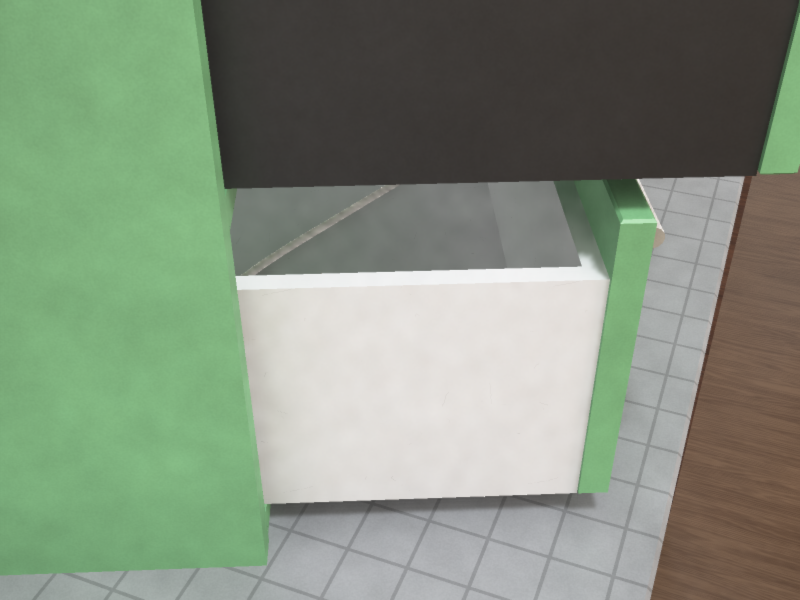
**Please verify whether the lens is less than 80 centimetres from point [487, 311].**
Yes

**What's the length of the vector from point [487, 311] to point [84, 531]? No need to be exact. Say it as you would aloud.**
Seventeen centimetres

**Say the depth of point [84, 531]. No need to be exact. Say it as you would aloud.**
Thirty-seven centimetres

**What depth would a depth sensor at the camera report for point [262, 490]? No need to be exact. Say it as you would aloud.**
Thirty-seven centimetres

